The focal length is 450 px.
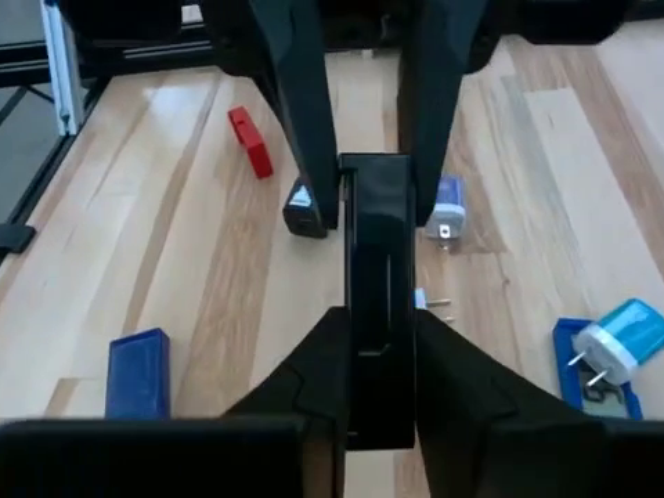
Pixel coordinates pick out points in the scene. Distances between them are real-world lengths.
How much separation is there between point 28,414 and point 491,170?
37.4 centimetres

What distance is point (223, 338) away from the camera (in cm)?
30.3

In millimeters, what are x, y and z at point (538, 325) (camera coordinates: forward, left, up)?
(276, -129, -48)

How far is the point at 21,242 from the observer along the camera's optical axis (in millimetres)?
377

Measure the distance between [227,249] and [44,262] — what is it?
15.6 centimetres

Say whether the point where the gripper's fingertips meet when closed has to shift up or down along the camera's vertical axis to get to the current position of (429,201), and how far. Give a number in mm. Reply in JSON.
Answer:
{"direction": "up", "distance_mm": 30}

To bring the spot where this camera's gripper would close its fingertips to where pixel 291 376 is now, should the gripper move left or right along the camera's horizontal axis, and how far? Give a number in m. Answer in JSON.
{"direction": "left", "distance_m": 0.018}

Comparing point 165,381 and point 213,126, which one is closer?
point 165,381

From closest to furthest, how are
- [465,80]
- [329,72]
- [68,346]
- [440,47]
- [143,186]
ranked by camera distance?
[440,47] → [68,346] → [143,186] → [465,80] → [329,72]

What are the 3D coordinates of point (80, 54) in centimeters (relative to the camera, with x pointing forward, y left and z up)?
(51.7, 28.8, 22.3)

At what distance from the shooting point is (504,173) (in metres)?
0.36

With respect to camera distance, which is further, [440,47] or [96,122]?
[96,122]

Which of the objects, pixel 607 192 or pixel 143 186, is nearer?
pixel 607 192

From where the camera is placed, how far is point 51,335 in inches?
12.77

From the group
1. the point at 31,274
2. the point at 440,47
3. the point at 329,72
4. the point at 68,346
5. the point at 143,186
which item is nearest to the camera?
the point at 440,47

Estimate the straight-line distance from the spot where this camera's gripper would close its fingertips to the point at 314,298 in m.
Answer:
0.21

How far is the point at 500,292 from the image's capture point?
0.967ft

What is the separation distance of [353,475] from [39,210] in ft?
1.19

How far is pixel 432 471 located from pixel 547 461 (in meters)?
0.04

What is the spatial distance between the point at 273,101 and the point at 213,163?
0.30m

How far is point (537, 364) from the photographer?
0.860 ft

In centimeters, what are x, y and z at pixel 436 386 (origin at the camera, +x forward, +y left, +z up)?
(7.8, -1.8, -2.4)

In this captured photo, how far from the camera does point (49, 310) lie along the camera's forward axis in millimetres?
338

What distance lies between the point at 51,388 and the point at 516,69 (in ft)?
1.57

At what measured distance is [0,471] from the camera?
3.7 cm

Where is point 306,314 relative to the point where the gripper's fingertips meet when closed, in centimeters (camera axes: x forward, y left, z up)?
(19.6, 2.9, -2.5)

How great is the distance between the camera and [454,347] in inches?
3.24
